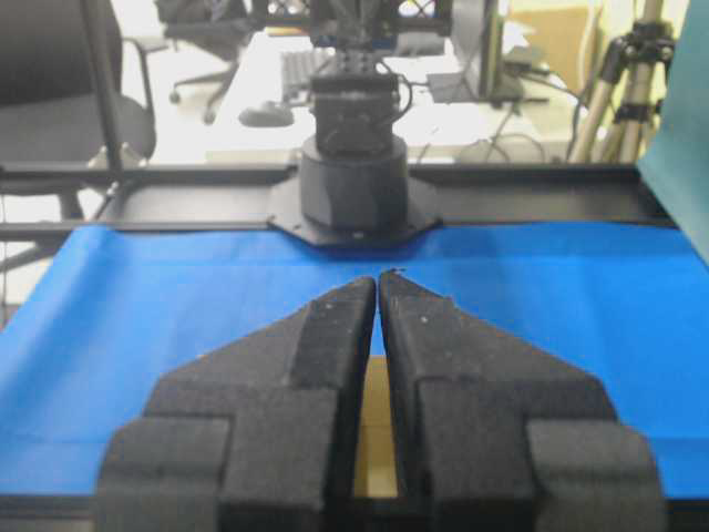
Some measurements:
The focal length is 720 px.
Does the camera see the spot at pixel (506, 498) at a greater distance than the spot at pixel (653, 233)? no
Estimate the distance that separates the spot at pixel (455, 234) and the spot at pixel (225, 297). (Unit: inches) 8.1 inches
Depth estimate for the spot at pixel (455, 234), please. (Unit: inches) 24.8 inches
